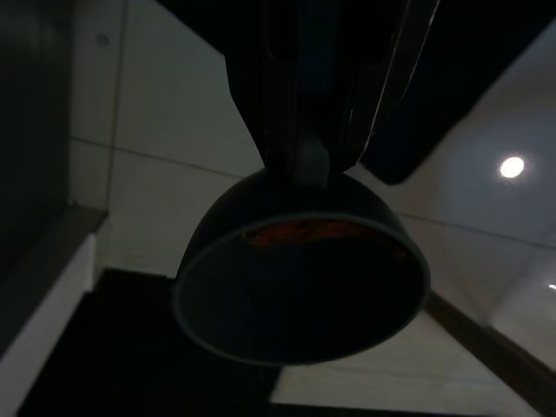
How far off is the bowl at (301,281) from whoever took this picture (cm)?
Roughly 15.7 cm from the viewpoint.

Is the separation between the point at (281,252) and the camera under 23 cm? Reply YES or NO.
YES

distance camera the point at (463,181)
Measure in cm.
The point at (463,181) sits about 88.5 cm away.

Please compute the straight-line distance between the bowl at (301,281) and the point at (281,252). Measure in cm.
1.6 cm or so.

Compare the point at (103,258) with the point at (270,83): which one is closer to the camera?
The point at (270,83) is closer to the camera.

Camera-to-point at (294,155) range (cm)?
Somewhere near 7.9 cm.

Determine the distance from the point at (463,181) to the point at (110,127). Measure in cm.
Straight line: 85.5 cm.

